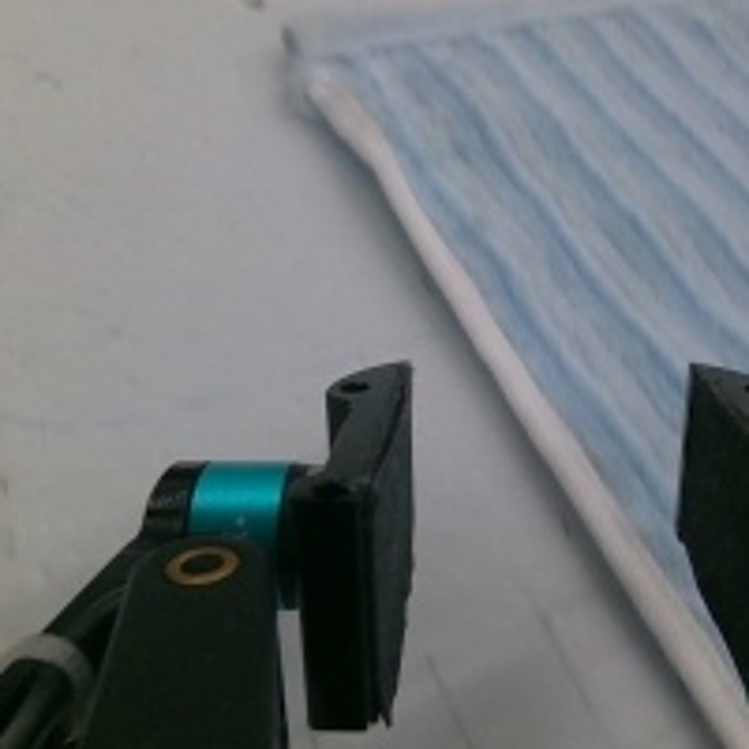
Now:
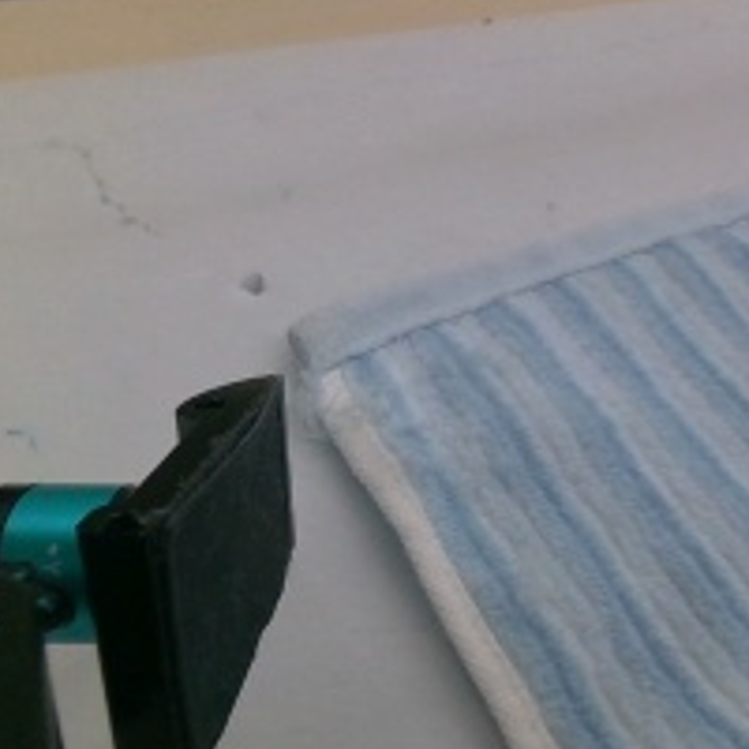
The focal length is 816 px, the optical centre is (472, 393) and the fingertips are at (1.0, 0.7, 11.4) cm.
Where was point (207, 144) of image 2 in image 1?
out of view
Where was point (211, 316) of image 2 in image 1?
[219, 21]
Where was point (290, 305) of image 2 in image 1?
[286, 16]
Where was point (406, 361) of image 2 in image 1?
[386, 66]
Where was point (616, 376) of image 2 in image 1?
[569, 100]
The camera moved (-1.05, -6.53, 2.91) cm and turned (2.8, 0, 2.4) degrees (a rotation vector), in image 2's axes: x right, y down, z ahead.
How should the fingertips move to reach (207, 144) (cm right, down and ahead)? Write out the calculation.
Match in image 1: out of view, so can't triangulate
Depth by eye ≈ 21.6 cm
Right of the camera = (x - centre x) * depth / focal length = (207 - 472) * 21.6 / 816 = -7.0 cm
Down from the camera = (y - centre y) * depth / focal length = (144 - 393) * 21.6 / 816 = -6.6 cm
Offset = (right, down, depth) - fingertips = (-7.0, -6.6, 21.6) - (1.0, 0.7, 11.4) = (-8.0, -7.3, 10.2) cm
Between the fingers? no
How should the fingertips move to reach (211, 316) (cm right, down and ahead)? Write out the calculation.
Match in image 1: (219, 21)
Lens distortion: small
Without the rotation = (219, 21) rotated by (-2.8, 0, -2.4) degrees = (210, 79)
Parallax in y = 79 - 316 = -237 px
Pixels from centre = 79 - 393 = -314 px
Depth = (focal length * move down - pixels from centre * move ahead) / parallax = (816 * (-6.53) - (-314) * 2.91) / (-237) = (-5328.48 - (-913.74)) / (-237) = -4414.74 / (-237) = 18.6 cm
Right of the camera = (x - centre x) * depth / focal length = (211 - 472) * 18.6 / 816 = -5.9 cm
Down from the camera = (y - centre y) * depth / focal length = (316 - 393) * 18.6 / 816 = -1.8 cm
Offset = (right, down, depth) - fingertips = (-5.9, -1.8, 18.6) - (1.0, 0.7, 11.4) = (-6.9, -2.5, 7.2) cm
Between the fingers? no
